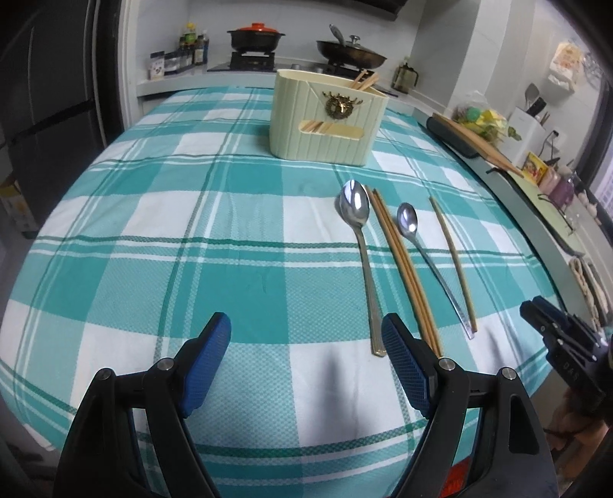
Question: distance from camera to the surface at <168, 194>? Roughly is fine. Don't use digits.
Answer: two hundred forty-three millimetres

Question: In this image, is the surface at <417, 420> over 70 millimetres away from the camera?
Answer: yes

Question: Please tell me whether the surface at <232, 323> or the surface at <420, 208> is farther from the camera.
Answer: the surface at <420, 208>

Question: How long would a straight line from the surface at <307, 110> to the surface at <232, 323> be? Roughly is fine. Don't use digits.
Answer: two hundred seventy millimetres

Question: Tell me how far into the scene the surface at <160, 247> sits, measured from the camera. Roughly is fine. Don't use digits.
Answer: one hundred ninety-three millimetres

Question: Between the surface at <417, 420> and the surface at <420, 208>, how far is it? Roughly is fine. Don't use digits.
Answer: two hundred seventy-seven millimetres

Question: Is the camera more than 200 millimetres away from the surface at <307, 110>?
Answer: yes

